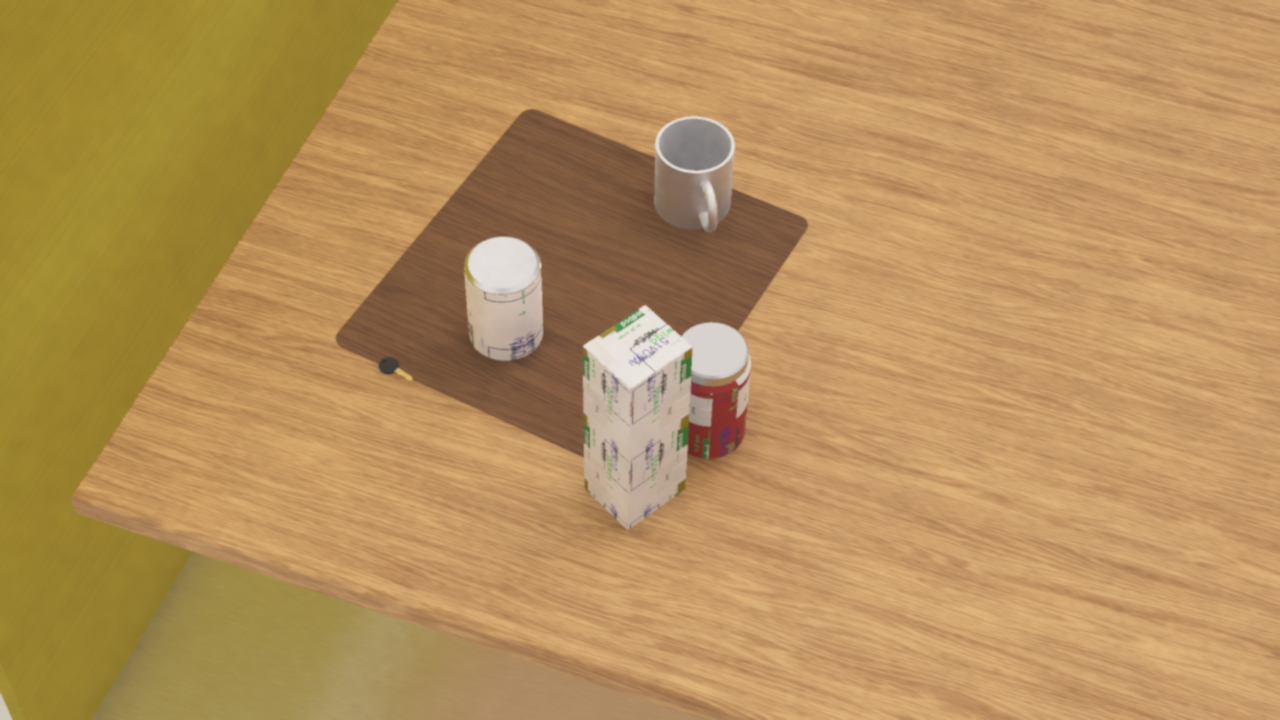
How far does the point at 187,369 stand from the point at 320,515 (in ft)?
0.750

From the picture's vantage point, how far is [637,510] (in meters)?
1.962

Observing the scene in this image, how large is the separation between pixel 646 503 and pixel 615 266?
317 millimetres

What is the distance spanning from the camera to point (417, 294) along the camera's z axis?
215.3 centimetres

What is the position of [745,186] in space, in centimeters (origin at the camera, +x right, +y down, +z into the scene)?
(11.3, -18.6, 225.7)

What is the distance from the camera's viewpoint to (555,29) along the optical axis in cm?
240.8

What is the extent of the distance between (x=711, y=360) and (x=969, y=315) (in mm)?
343

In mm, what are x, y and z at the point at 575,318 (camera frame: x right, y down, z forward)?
(-65, -42, 2136)

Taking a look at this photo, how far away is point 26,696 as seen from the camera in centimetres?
240.6

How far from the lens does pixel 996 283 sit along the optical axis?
7.136ft

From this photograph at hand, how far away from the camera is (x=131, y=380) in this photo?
2.436 meters

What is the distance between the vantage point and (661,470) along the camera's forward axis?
76.56 inches

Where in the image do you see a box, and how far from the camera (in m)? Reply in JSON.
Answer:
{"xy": [636, 416], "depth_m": 1.846}

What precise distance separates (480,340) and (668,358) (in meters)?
0.314

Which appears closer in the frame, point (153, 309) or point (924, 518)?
point (924, 518)

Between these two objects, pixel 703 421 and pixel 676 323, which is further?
pixel 676 323

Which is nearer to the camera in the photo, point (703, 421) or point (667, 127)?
point (703, 421)

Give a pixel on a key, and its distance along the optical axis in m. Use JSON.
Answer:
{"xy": [392, 368], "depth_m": 2.088}

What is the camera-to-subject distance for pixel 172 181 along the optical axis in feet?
7.851
